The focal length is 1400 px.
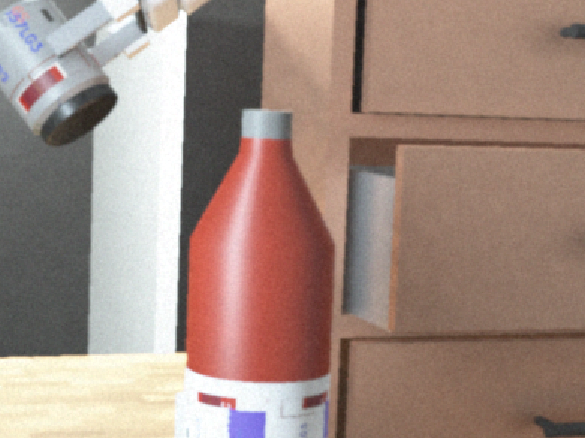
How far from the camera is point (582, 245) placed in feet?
3.226

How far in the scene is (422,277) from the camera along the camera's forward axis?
94.6 cm

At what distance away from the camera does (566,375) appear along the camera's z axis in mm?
1068

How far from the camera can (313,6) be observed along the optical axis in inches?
40.46

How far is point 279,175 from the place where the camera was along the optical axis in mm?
821

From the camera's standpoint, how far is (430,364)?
1.030 metres

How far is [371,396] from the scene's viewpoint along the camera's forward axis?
3.337ft
